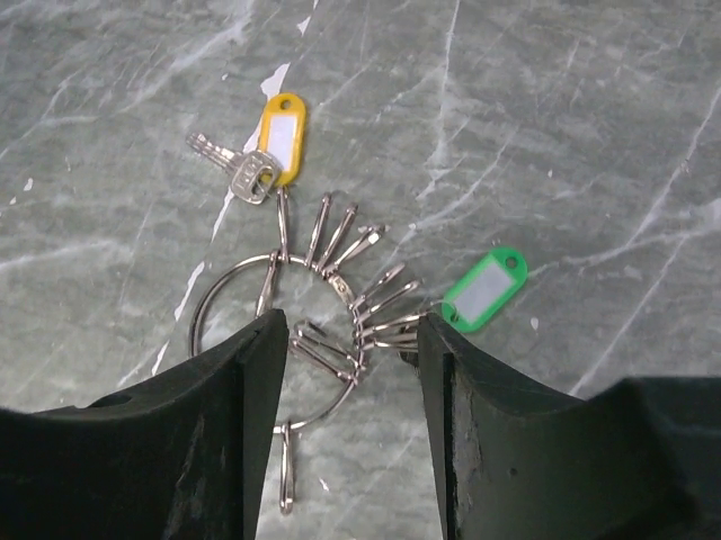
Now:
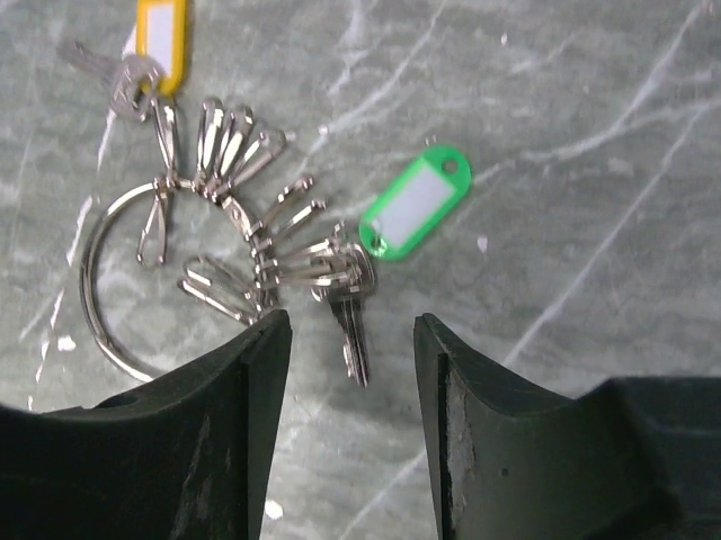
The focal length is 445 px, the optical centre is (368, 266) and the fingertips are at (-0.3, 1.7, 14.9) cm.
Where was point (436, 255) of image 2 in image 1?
[499, 331]
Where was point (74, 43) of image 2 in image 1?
[202, 134]
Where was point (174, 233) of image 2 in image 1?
[278, 298]
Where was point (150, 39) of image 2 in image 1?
[271, 140]
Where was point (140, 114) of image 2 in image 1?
[258, 198]
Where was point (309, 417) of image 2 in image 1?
[391, 462]
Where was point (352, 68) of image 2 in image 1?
[436, 181]
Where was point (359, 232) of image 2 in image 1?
[442, 309]
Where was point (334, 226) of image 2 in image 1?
[418, 303]
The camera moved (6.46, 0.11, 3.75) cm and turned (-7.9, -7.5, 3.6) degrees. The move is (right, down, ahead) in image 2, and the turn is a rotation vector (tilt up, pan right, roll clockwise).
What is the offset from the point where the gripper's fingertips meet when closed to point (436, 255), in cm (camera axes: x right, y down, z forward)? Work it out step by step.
Match in image 1: (499, 331)
Lens distortion: small
Without the rotation = (499, 331) rotated by (7.9, 7.5, -3.6) degrees = (566, 260)
Disparity in x = 566 - 436 = 130 px
Pixels from centre = 566 - 368 = 198 px
Depth = (focal length · move right - pixels from centre · move ahead) / disparity = (445 · 6.46 - 198 · 3.75) / 130 = (2874.7 - 742.5) / 130 = 2132.2 / 130 = 16.4 cm
Right of the camera = (x - centre x) · depth / focal length = (436 - 368) · 16.4 / 445 = 2.5 cm
Down from the camera = (y - centre y) · depth / focal length = (255 - 266) · 16.4 / 445 = -0.4 cm
From the fingertips = (right, down, depth) - fingertips = (2.5, -0.4, 16.4) - (-0.3, 1.7, 14.9) = (2.8, -2.1, 1.5) cm
Between the fingers? no
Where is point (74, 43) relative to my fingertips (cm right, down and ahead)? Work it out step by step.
Match in image 1: (202, 134)
Lens distortion: small
Without the rotation = (202, 134) rotated by (7.9, 7.5, -3.6) degrees = (249, 80)
Disparity in x = 249 - 74 = 175 px
Pixels from centre = 249 - 368 = -119 px
Depth = (focal length · move right - pixels from centre · move ahead) / disparity = (445 · 6.46 - (-119) · 3.75) / 175 = (2874.7 - (-446.25)) / 175 = 3320.95 / 175 = 19.0 cm
Right of the camera ≈ -12.8 cm
Down from the camera ≈ -9.7 cm
From the fingertips = (right, down, depth) - fingertips = (-12.8, -9.7, 19.0) - (-0.3, 1.7, 14.9) = (-12.5, -11.4, 4.1) cm
Between the fingers? no
